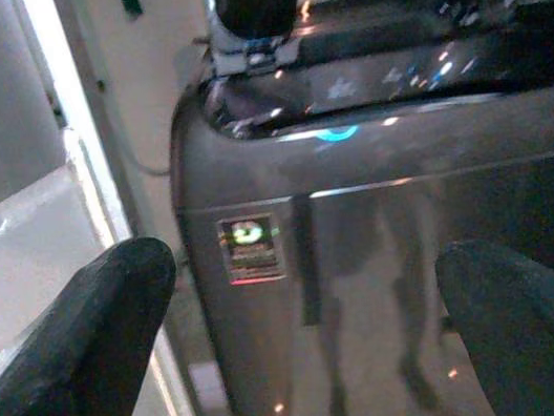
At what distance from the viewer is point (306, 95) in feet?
2.165

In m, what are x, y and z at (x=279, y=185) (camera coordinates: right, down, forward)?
(0.002, -0.016, 0.306)

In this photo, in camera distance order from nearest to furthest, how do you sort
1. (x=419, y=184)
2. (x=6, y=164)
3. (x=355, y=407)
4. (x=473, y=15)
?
(x=6, y=164) → (x=419, y=184) → (x=355, y=407) → (x=473, y=15)

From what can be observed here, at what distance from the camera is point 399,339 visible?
355 millimetres

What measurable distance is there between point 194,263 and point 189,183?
6.3 cm

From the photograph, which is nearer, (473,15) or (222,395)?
(222,395)

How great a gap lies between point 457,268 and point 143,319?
6.7 cm

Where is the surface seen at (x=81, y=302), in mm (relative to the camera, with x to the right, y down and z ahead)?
(-31, 15, 67)

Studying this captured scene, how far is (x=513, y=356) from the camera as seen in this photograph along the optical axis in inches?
2.93

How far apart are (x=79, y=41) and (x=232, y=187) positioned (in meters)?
0.132

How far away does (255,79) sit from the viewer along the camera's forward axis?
2.114 feet

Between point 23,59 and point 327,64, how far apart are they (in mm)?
488

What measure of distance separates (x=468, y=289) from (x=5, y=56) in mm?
241

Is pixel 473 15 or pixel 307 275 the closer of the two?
pixel 307 275

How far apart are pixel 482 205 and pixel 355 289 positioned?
11.5 cm

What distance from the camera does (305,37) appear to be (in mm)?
622

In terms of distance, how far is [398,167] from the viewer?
304 millimetres

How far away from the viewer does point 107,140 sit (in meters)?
0.270

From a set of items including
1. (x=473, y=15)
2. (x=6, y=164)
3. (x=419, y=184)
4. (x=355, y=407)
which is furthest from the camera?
(x=473, y=15)

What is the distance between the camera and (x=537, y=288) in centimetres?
7.0

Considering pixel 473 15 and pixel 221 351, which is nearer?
pixel 221 351

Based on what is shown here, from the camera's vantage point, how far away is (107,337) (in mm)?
67

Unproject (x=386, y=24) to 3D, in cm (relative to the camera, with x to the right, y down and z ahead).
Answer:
(16.0, -26.8, 62.6)
